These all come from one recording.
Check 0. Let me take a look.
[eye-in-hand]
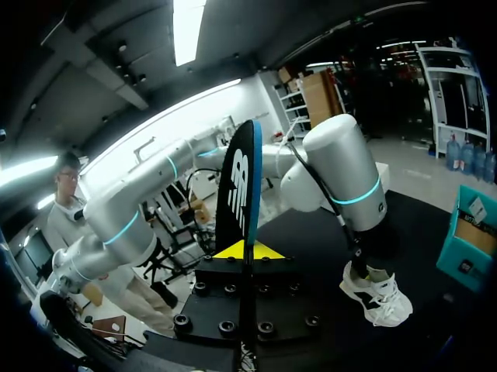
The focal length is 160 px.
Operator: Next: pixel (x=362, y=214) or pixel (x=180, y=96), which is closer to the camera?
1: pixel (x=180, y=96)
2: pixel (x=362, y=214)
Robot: 2: pixel (x=362, y=214)
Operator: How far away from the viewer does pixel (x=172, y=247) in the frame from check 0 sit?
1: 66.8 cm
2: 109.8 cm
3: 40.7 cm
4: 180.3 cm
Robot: 4: 180.3 cm
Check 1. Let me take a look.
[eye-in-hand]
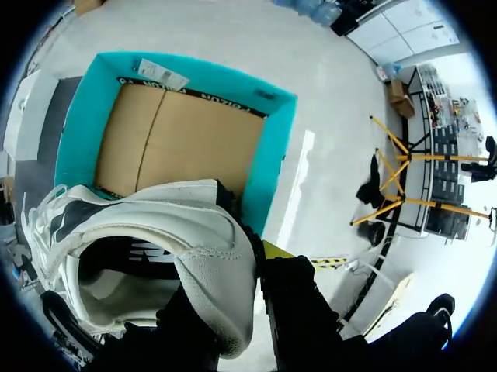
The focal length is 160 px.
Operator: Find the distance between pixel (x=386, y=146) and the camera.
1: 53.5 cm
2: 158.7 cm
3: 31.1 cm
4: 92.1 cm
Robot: 2: 158.7 cm
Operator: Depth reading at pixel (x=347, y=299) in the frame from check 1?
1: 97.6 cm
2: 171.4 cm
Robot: 2: 171.4 cm
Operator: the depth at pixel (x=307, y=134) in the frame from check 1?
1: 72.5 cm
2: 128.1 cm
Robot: 2: 128.1 cm
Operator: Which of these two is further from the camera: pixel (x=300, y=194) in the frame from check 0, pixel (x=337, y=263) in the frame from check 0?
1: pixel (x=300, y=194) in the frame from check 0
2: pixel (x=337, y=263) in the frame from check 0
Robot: 2: pixel (x=337, y=263) in the frame from check 0
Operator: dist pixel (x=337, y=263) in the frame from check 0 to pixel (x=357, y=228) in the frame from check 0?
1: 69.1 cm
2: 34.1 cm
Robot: 2: 34.1 cm
